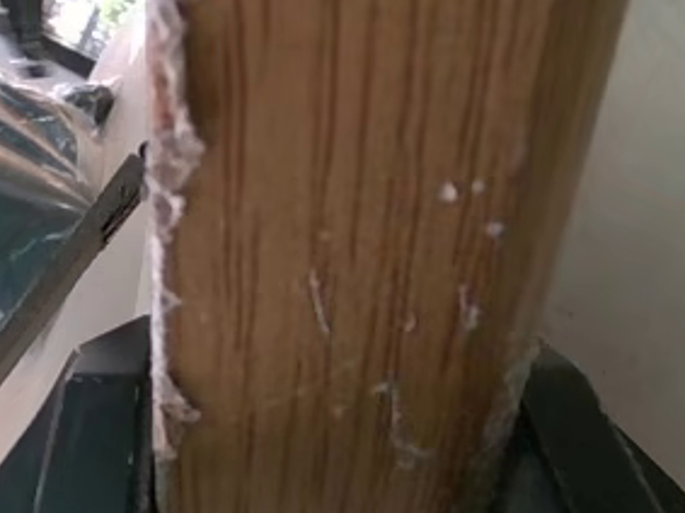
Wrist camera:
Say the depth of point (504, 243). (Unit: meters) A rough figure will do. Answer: Its depth is about 0.06 m.
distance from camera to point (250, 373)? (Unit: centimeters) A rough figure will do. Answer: Approximately 6 cm.
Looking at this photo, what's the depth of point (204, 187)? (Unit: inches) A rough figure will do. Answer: That's 2 in.
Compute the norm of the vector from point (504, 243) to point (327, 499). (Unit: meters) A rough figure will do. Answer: Roughly 0.02 m in a straight line.
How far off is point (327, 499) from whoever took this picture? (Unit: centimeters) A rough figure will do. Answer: Approximately 7 cm.
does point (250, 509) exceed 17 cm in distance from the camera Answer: No.
